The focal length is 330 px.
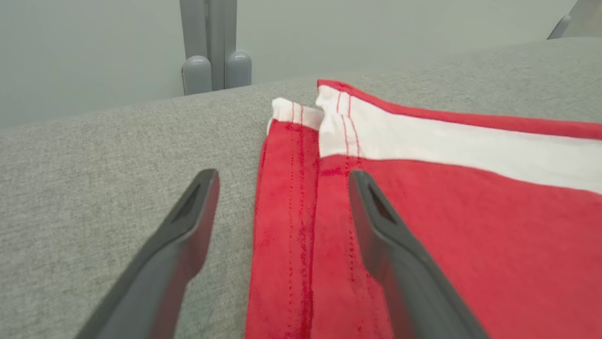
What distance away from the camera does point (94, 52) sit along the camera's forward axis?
14.56 inches

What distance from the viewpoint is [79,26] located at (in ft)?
1.13

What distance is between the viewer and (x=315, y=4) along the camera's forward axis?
471 mm

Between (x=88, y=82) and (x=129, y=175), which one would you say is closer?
(x=129, y=175)

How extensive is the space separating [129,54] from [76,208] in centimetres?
33.4

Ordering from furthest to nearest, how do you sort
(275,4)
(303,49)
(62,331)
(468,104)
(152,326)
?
(303,49), (275,4), (468,104), (62,331), (152,326)

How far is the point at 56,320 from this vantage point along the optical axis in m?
0.10

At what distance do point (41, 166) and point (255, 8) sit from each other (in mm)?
368

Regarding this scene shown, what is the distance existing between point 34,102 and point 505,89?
50.2 cm

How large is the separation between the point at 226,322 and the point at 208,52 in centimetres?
41.6

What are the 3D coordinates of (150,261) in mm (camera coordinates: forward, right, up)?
(71, -34, -21)

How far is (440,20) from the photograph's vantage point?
61.4 cm

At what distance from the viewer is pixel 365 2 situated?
510 mm

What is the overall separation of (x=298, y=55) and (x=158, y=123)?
387 millimetres

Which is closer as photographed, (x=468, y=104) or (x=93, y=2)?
(x=468, y=104)

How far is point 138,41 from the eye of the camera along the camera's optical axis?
1.272ft

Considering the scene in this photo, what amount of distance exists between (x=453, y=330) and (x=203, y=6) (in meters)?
0.44

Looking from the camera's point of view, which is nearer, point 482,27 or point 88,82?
point 88,82

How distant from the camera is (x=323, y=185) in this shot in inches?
5.87

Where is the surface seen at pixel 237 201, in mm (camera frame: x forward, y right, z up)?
(145, -28, -14)

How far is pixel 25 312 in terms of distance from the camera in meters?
0.10

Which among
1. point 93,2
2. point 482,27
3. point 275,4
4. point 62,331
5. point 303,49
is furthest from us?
point 482,27

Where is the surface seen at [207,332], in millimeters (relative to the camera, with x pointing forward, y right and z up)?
(102, -30, -52)
